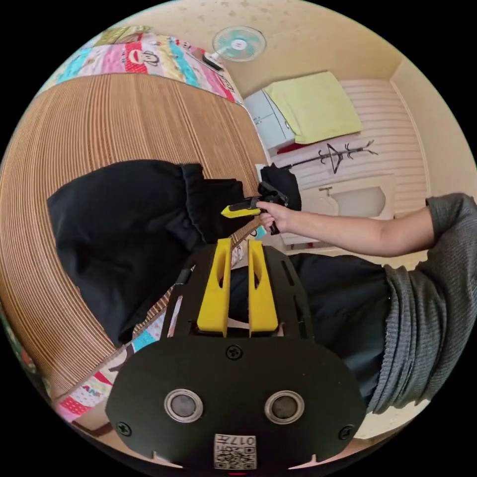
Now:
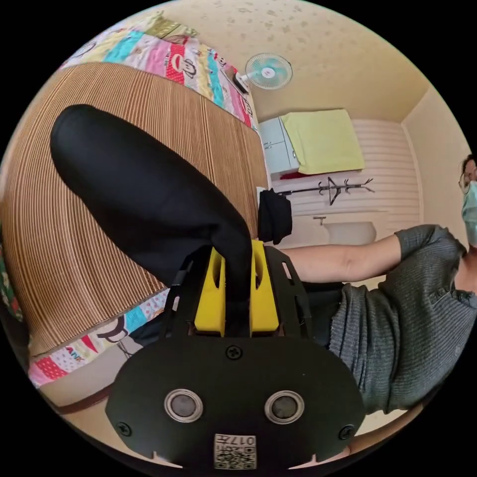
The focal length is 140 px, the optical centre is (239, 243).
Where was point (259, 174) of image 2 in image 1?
[255, 151]
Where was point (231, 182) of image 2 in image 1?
[226, 164]
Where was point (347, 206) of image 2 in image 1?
[352, 173]
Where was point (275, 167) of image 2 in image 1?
[269, 142]
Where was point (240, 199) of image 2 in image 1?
[240, 181]
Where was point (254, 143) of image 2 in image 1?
[243, 119]
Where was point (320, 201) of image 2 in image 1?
[323, 171]
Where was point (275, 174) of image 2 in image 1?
[271, 149]
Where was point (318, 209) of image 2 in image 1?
[323, 179]
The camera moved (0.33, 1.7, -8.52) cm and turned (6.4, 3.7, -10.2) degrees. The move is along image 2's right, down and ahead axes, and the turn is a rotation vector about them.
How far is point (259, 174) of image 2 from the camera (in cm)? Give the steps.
Match in image 1: (255, 151)
Lens distortion: too large to triangulate
Depth ≈ 93.7 cm
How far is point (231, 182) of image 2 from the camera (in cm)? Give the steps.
Match in image 1: (226, 164)
Lens distortion: too large to triangulate
Depth ≈ 67.2 cm
